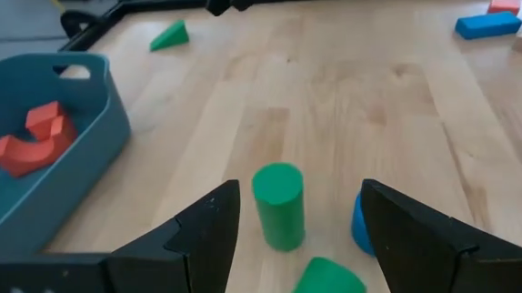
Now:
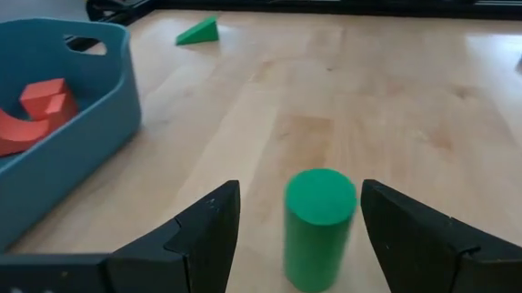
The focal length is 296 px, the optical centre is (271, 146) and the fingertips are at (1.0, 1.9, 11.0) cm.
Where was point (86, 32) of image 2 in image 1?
[71, 61]
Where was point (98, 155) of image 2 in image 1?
[100, 166]
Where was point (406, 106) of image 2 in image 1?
[352, 88]
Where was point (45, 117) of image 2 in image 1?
[48, 137]
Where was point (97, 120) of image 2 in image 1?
[94, 139]
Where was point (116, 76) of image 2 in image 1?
[104, 100]
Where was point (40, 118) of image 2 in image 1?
[44, 138]
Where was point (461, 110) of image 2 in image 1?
[397, 87]
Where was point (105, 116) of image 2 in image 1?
[99, 135]
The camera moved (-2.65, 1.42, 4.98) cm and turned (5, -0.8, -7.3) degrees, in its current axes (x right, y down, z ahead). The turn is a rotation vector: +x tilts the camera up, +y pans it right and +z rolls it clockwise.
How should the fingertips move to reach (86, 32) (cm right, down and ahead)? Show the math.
Match in image 1: (71, 61)
Lens distortion: small
Corrected for the turn = (71, 61) rotated by (-5, 0.8, 7.3) degrees = (92, 65)
Shift in y = 65 - 32 = 33 px
Pixels from centre = 65 - 146 = -81 px
Depth = (focal length · move down - pixels from centre · move ahead) / shift = (296 · 1.42 - (-81) · 4.98) / 33 = (420.32 - (-403.38)) / 33 = 823.7 / 33 = 25.0 cm
Right of the camera ≈ -15.9 cm
Down from the camera ≈ -9.8 cm
From the fingertips = (right, down, depth) - fingertips = (-15.9, -9.8, 25.0) - (1.0, 1.9, 11.0) = (-16.9, -11.7, 14.0) cm
Would closing now pinch that exact spot? no
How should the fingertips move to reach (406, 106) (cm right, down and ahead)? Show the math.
Match in image 1: (352, 88)
Lens distortion: small
Corrected for the turn = (352, 88) rotated by (-5, 0.8, 7.3) degrees = (361, 125)
Shift in x = 361 - 406 = -45 px
Pixels from centre = 361 - 271 = 90 px
Depth = (focal length · move right - pixels from centre · move ahead) / shift = (296 · (-2.65) - 90 · 4.98) / (-45) = (-784.4 - 448.2) / (-45) = -1232.6 / (-45) = 27.4 cm
Right of the camera ≈ 12.6 cm
Down from the camera ≈ -3.8 cm
From the fingertips = (right, down, depth) - fingertips = (12.6, -3.8, 27.4) - (1.0, 1.9, 11.0) = (11.6, -5.7, 16.4) cm
Would closing now pinch that exact spot? no
